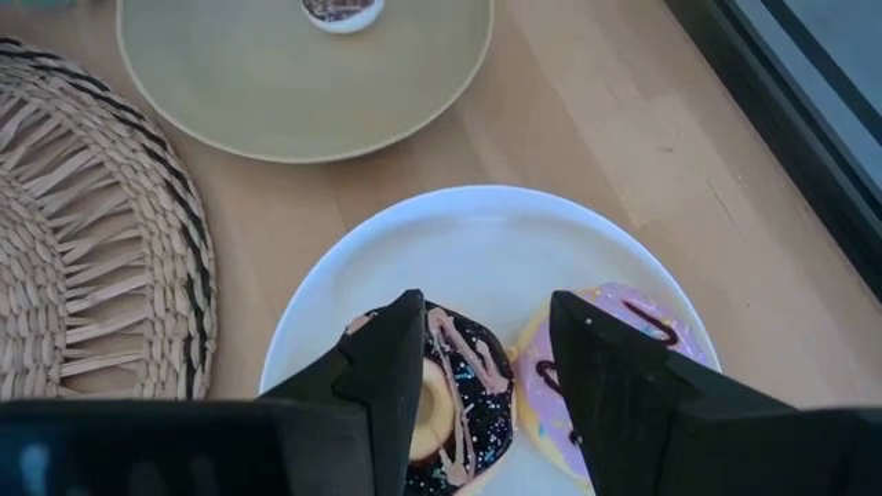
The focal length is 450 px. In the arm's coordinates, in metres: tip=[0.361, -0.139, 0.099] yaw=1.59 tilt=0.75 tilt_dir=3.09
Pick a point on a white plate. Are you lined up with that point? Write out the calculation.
White plate: at (488, 245)
Where the gripper would land if lowered vertically: (454, 362)
Error right in the image ≈ 0.019 m
Error up in the image ≈ 0.060 m
Image right, in the arm's axes = (cos(yaw), sin(yaw)) = (cos(1.59), sin(1.59)) = (-0.019, 1.000)
Image up, in the arm's axes = (-sin(yaw), cos(yaw)) = (-1.000, -0.019)
Move = error right * image right + error up * image up = 0.019 * (-0.019, 1.000) + 0.060 * (-1.000, -0.019) = (-0.060, 0.018) m
New position = tip + move = (0.361, -0.139) + (-0.060, 0.018) = (0.301, -0.121) m
Length of the move = sqrt((-0.060)^2 + 0.018^2) = 0.063 m
Lined up (within 0.02 m)? 0.063 >= 0.02, so no
